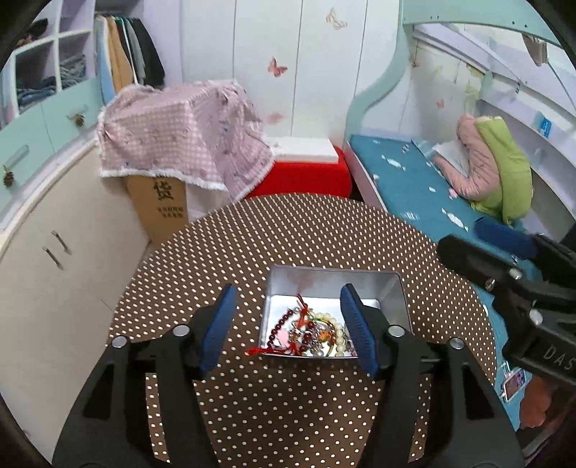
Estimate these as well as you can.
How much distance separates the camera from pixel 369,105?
126 cm.
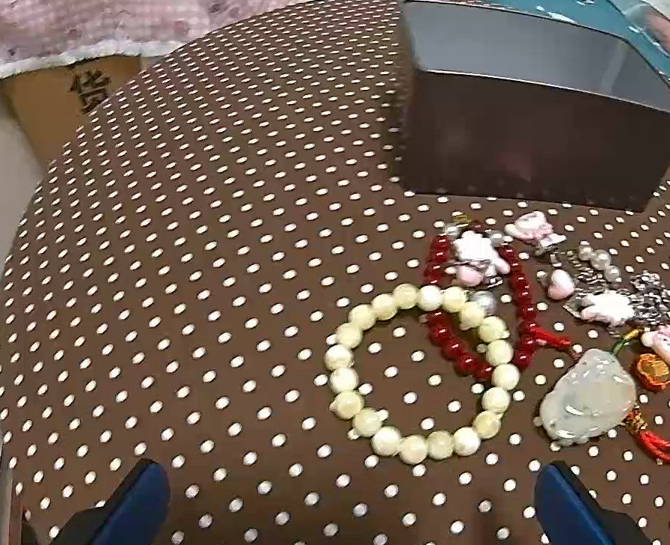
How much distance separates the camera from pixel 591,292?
18 cm.
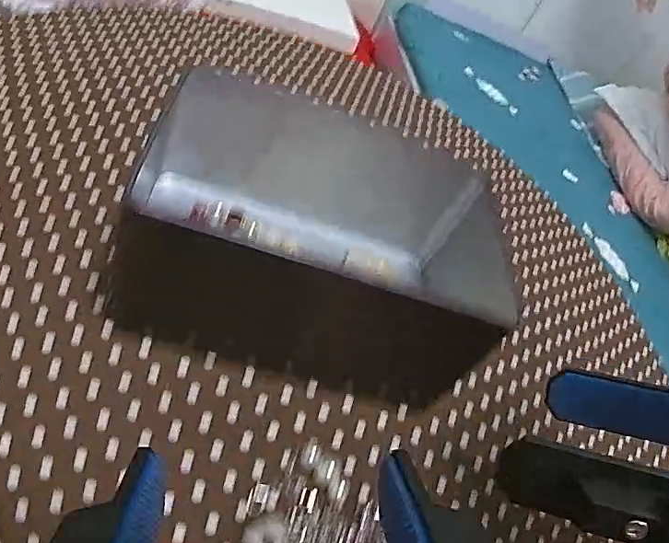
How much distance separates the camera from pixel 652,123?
127 cm.
